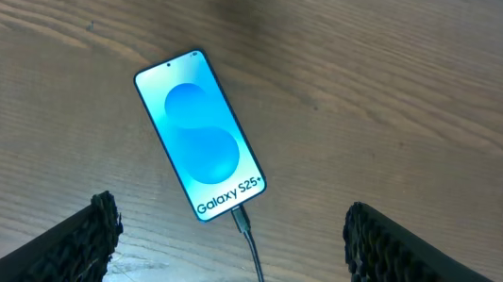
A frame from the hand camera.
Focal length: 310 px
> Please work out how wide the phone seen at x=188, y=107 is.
7.4 centimeters
